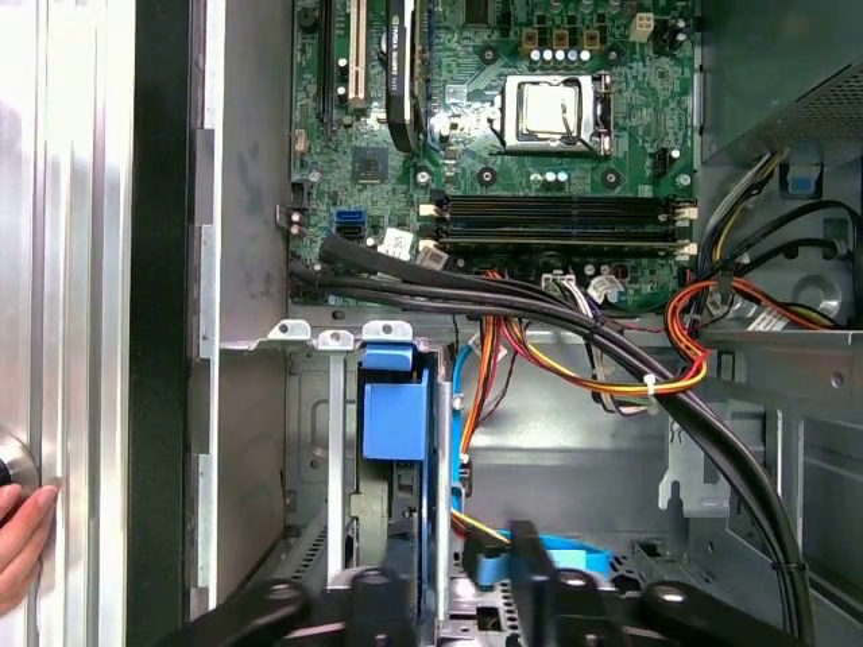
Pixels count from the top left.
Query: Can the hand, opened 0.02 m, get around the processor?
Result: no
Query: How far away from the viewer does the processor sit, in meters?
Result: 0.318 m or so.
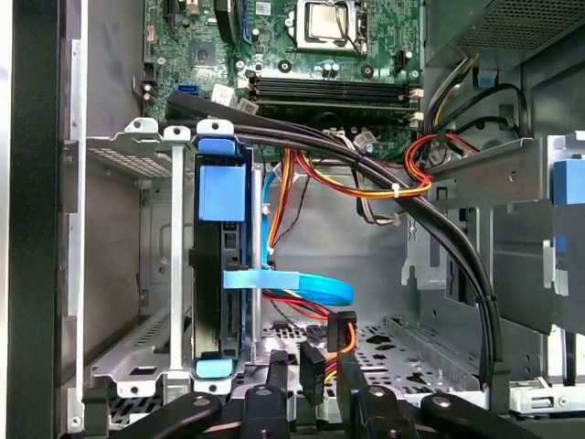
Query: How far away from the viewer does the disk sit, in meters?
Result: 0.176 m or so.
